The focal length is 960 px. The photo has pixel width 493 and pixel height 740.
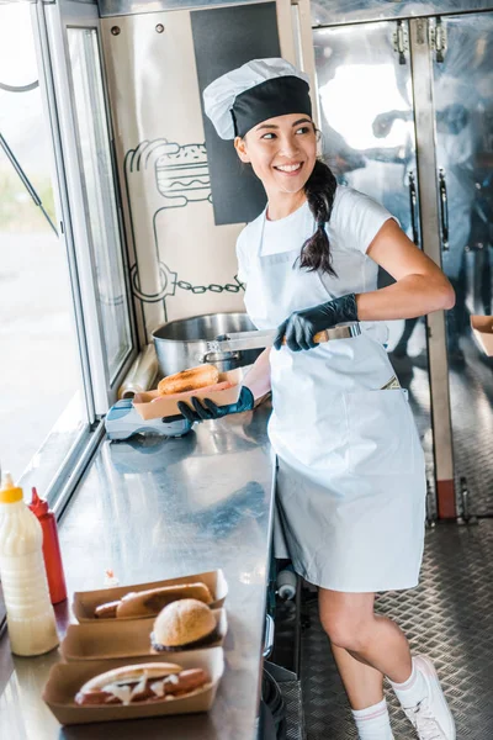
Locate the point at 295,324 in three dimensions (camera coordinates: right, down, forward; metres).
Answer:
(0.11, -0.10, 2.20)

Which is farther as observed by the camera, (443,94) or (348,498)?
(443,94)

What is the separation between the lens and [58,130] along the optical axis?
108 inches

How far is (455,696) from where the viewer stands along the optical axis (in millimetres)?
2920

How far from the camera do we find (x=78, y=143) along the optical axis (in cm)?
278

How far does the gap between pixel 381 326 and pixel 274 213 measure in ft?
1.31

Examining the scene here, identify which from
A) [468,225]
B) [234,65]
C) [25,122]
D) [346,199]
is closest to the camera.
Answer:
[346,199]

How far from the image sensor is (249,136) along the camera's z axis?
2398mm

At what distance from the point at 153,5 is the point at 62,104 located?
763 mm

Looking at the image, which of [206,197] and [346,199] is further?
[206,197]

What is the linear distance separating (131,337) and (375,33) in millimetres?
1534

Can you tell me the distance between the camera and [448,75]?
12.5ft

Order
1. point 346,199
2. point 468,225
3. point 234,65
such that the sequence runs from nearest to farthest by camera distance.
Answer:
1. point 346,199
2. point 234,65
3. point 468,225

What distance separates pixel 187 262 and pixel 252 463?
1112 mm

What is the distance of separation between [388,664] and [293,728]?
1.07 feet

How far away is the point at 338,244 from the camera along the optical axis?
2.31 meters

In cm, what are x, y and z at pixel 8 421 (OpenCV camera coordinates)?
(-72, 15, 291)

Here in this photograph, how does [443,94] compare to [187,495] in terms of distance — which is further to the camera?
[443,94]

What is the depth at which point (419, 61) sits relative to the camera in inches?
148

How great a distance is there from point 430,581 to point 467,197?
1551 millimetres

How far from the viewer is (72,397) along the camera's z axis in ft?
10.6

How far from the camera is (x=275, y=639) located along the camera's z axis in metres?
3.15

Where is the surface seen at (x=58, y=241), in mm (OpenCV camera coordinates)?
(-558, -383, 2855)
